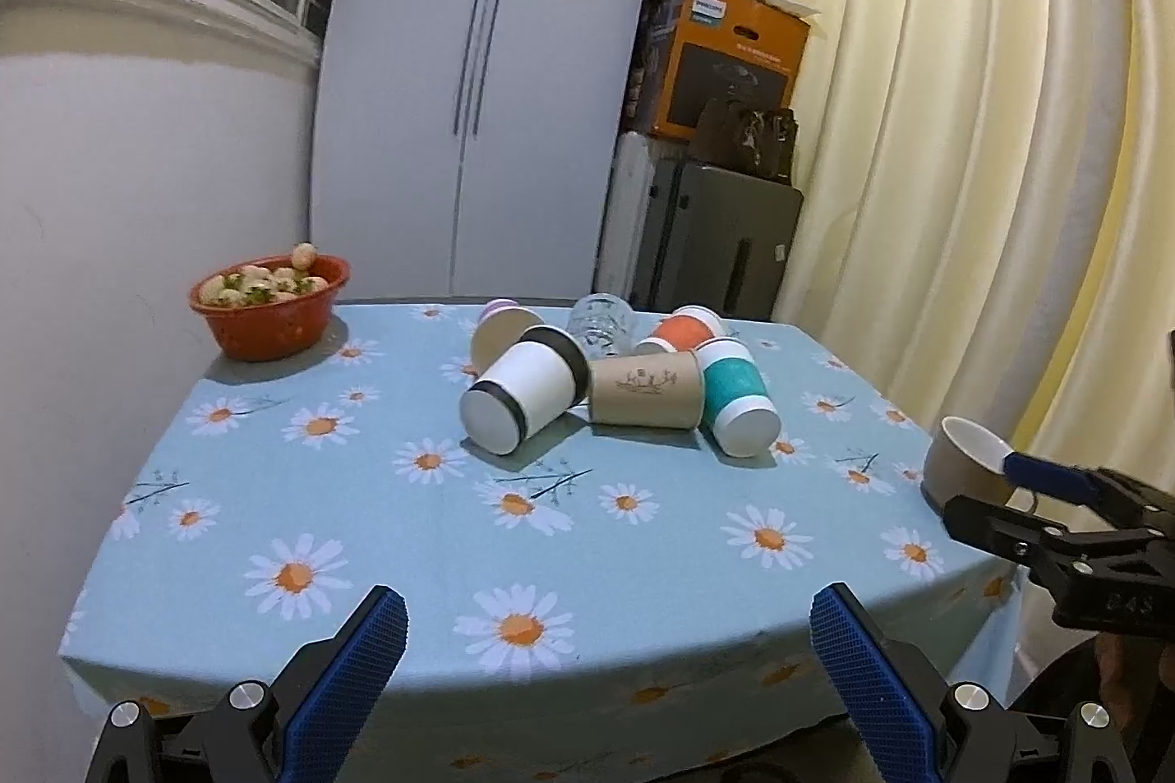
Is the brown cup at pixel x=647, y=389 narrow enough to fit between gripper fingers opened all the way to 90 mm?
Answer:
Yes
Consider the teal cup at pixel x=738, y=398. Is the pink-rimmed cup at pixel x=499, y=328 to its right or its left in the image?
Answer:
Left
If the orange cup at pixel x=684, y=332 had to go to where the brown cup at pixel x=647, y=389 is, what would the move be in the camera's left/right, up/down and forward/back directions?
Answer:
Left 43 mm, down 67 mm, back 85 mm
Taking the beige mug as the fixed target, in which direction, right or left, must the teal cup at pixel x=738, y=398 travel within the frame?
Answer:
Right
